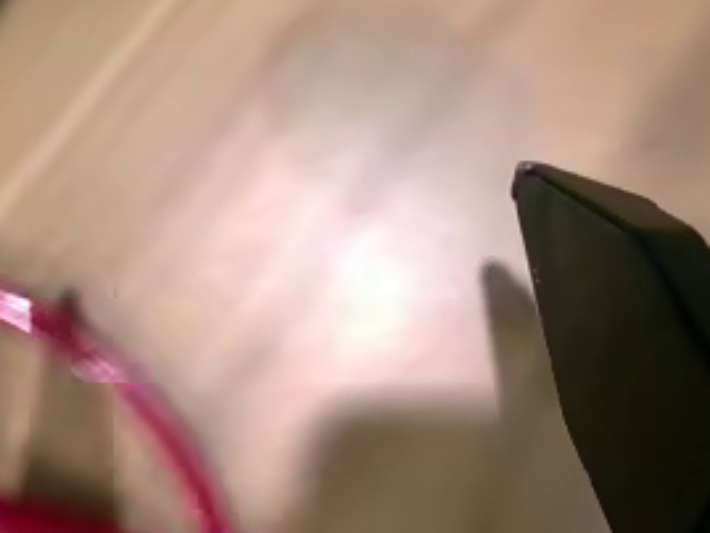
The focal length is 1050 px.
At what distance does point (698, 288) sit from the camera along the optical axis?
10.4 centimetres

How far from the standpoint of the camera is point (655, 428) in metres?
0.104

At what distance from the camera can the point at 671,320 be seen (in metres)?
0.102

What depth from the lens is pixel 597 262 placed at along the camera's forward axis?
119 millimetres

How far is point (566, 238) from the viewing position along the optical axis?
5.01 inches

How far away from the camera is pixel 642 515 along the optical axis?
107 millimetres

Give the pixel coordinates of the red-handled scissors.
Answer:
[30, 518]
